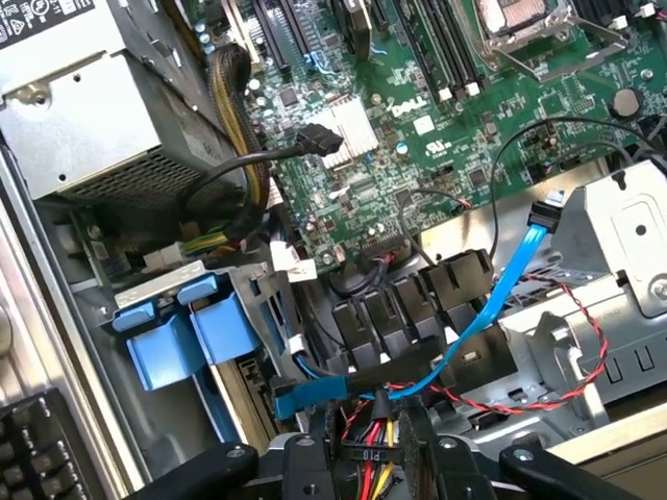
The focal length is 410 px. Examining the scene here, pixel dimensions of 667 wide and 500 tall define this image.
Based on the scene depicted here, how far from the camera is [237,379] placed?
191mm

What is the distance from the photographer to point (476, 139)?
316 millimetres

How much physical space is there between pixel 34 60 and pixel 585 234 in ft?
0.97

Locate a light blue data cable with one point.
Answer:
[500,282]

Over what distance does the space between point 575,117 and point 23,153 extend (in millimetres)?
326

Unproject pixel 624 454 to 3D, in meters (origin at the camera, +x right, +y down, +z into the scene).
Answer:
(0.122, 0.084, 0.170)

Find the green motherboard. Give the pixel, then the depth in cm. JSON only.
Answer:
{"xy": [438, 156], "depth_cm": 31.8}

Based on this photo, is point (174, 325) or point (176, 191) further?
point (176, 191)

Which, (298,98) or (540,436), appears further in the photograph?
(298,98)

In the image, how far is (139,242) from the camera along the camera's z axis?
234 mm

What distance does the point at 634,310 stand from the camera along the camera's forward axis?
0.24m

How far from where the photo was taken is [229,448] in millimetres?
94

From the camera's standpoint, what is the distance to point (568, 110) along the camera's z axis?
1.030 feet

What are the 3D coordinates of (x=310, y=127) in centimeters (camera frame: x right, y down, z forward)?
(-1.4, -8.0, 25.7)

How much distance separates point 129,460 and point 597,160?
1.228 ft

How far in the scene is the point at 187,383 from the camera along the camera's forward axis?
0.778ft

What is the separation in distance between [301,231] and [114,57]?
17.6 cm

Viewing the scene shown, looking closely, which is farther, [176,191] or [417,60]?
[417,60]

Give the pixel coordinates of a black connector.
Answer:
(365, 453)

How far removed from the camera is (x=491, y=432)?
216 mm
